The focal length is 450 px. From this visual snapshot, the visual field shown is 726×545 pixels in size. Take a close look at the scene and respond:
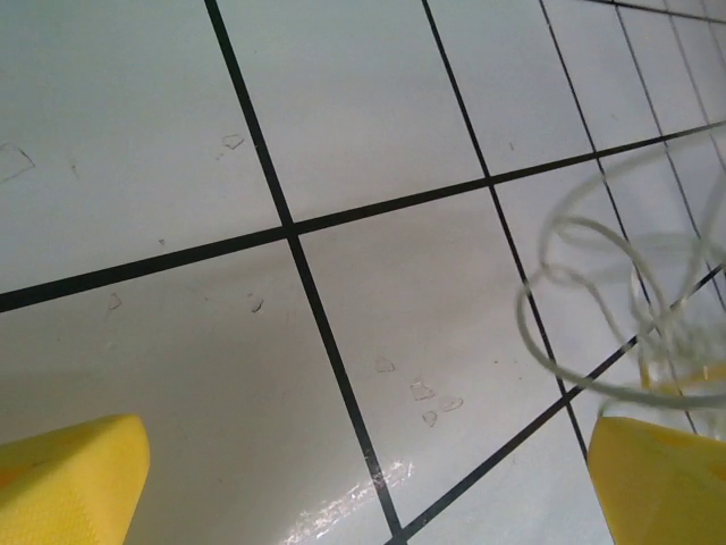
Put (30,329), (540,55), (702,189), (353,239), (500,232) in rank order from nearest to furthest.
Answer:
(30,329), (353,239), (500,232), (540,55), (702,189)

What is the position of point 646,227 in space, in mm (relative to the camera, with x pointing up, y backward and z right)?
(29, -268, 172)

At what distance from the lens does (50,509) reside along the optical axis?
6.6 centimetres

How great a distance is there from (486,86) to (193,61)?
0.134m

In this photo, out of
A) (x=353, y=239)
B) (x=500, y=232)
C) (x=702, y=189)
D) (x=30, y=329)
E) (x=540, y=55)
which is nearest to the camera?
(x=30, y=329)

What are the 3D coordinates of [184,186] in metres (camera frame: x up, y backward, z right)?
(0.024, -0.122, -0.048)

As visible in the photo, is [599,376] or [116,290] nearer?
[116,290]

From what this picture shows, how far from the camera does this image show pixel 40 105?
10.7 cm

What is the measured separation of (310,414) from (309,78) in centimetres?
10.9

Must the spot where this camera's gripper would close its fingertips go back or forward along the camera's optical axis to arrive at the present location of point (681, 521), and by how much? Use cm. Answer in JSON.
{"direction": "back", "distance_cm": 2.4}

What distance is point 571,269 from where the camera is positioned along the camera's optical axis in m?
0.216

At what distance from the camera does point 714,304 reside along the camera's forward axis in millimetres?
301

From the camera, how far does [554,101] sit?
23.8cm

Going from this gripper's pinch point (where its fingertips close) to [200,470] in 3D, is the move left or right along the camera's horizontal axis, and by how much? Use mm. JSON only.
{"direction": "left", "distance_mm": 41}

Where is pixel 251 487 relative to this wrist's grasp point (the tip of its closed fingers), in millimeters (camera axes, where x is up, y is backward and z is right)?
(-21, -22, -30)

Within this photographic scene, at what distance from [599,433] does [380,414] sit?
0.219 ft

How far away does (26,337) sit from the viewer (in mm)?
97

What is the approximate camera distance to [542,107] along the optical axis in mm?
231

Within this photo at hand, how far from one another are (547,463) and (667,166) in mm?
239

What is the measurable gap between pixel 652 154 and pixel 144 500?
0.338 m

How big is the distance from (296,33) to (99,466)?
14.0cm

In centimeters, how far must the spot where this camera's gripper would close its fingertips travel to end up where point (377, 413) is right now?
4.8

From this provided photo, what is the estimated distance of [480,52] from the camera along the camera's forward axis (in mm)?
210

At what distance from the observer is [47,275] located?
101mm

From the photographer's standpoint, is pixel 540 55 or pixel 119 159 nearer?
pixel 119 159

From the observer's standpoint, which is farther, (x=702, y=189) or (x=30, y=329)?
(x=702, y=189)

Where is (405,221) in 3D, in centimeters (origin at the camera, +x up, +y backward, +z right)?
(1.9, -16.3, 1.6)
